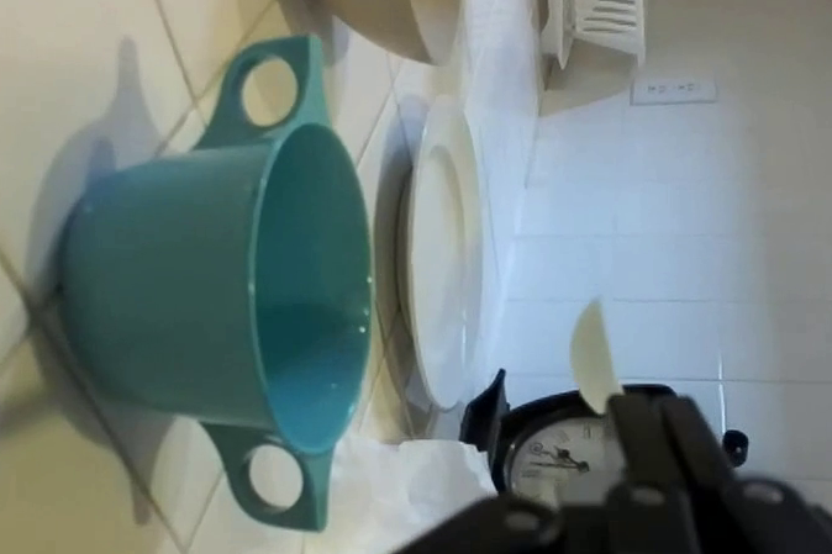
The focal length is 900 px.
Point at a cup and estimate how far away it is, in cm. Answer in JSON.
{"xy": [183, 293], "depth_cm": 22.4}
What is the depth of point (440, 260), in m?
0.636
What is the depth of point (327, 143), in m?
0.268
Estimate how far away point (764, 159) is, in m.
1.153
